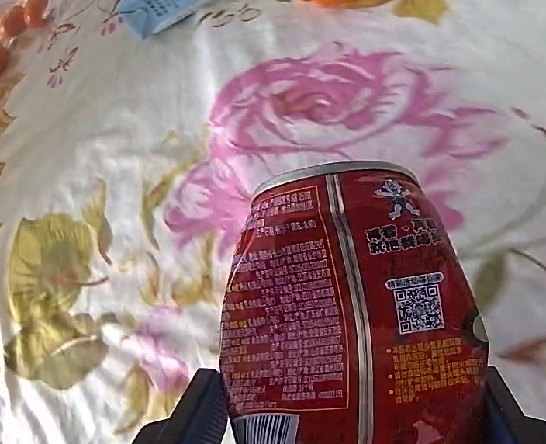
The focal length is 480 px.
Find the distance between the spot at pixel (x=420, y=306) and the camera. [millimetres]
approx. 99 millimetres
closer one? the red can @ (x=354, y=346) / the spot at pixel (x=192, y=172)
the red can @ (x=354, y=346)
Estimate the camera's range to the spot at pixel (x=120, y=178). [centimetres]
approx. 30 centimetres
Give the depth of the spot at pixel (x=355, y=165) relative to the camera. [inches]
approx. 4 inches
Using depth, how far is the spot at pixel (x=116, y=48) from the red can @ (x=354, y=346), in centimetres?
approx. 35 centimetres
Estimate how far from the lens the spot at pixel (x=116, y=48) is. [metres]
approx. 0.36 metres
